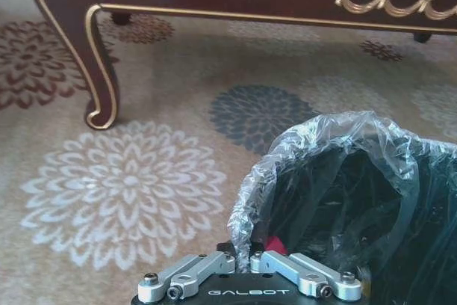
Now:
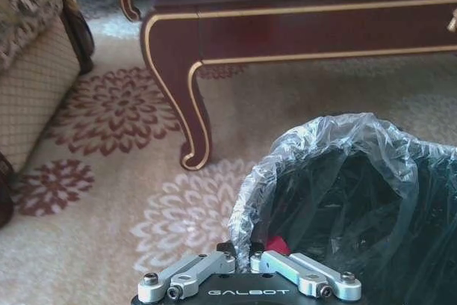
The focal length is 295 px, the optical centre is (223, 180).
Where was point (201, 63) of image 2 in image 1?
[99, 6]
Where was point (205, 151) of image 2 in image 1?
[112, 109]
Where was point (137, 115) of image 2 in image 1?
[42, 71]
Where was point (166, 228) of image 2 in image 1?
[63, 185]
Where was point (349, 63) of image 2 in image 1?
[269, 43]
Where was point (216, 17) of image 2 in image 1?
out of view
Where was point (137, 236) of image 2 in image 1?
[28, 192]
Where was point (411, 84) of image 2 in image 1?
[321, 66]
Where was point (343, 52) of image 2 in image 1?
[245, 13]
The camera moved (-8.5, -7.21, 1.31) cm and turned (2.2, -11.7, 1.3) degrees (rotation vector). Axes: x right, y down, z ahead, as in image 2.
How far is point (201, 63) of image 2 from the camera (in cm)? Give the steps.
Match in image 1: (99, 6)
Lens distortion: small
Corrected for the turn = (99, 6) rotated by (-2.2, 11.7, -1.3) degrees = (163, 33)
Parallax in x = 163 − 201 = -38 px
Pixels from centre = 163 − 223 = -60 px
Depth = (focal length × move right − pixels from centre × move ahead) / parallax = (295 × (-8.5) − (-60) × 1.31) / (-38) = (-2507.5 − (-78.6)) / (-38) = -2428.9 / (-38) = 63.9 cm
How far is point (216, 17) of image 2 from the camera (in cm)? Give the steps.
Match in image 1: out of view, so can't triangulate
Depth by eye ≈ 55.9 cm
